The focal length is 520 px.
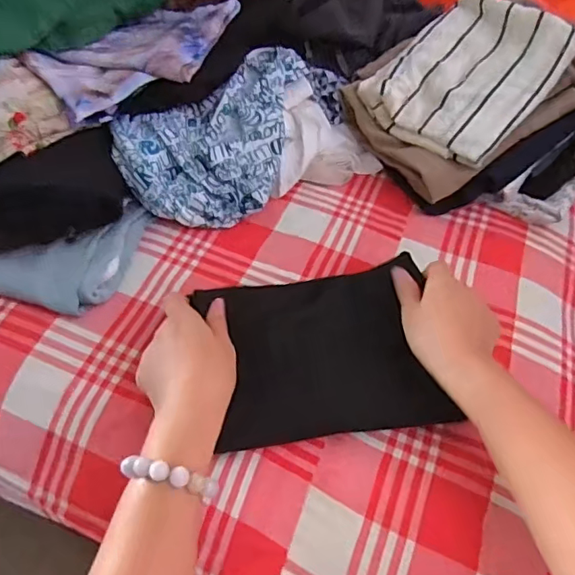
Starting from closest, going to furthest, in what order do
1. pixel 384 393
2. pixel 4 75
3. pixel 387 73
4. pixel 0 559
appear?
pixel 384 393 → pixel 4 75 → pixel 387 73 → pixel 0 559

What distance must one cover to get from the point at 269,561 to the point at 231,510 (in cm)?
4.8

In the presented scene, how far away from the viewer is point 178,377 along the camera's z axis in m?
0.408

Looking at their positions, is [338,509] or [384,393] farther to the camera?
[384,393]

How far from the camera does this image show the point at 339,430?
0.449 metres

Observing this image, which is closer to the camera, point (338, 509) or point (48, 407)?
point (338, 509)

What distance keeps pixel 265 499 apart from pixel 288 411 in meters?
0.074

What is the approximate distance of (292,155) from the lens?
2.029ft

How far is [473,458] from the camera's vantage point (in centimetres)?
42.9

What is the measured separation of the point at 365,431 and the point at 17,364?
1.071 ft

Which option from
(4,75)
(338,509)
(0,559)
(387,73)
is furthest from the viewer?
(0,559)

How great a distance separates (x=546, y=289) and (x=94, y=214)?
0.495m

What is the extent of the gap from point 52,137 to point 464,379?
48.3 cm

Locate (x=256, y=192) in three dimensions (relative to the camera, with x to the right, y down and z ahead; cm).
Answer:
(-3.5, -10.8, 59.3)

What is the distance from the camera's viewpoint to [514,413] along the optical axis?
378 mm

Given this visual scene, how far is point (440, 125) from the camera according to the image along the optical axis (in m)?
0.614

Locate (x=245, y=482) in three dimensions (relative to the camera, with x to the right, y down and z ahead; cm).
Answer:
(-3.4, 16.0, 42.5)

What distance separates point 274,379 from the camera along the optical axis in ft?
1.519

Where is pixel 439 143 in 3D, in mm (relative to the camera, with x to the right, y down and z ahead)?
(178, -169, 613)

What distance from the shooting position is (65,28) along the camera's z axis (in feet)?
1.994

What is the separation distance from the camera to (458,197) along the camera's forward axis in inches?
23.89

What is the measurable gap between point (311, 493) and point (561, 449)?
18.6 centimetres

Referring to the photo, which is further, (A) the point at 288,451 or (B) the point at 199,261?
(B) the point at 199,261
